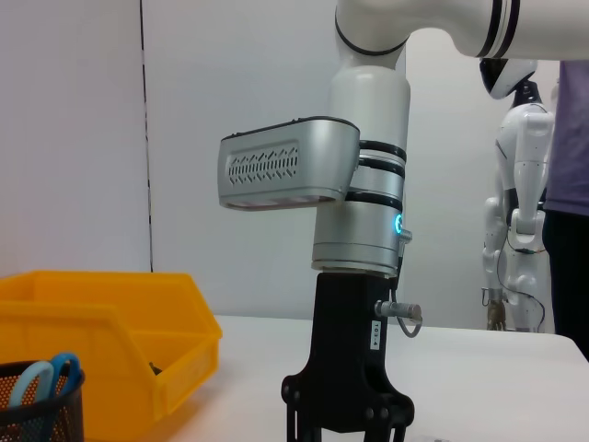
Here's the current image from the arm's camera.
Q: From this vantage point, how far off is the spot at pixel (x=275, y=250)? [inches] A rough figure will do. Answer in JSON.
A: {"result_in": 34}
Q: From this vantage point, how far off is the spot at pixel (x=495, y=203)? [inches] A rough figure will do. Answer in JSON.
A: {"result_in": 86}
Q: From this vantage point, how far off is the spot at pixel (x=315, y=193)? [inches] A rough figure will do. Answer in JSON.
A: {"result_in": 13}
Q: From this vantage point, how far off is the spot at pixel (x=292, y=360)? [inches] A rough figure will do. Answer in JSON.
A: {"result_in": 26}
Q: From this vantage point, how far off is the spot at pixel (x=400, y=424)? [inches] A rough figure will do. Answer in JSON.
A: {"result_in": 13}
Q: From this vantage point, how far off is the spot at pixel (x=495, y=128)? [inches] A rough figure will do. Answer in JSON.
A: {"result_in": 94}
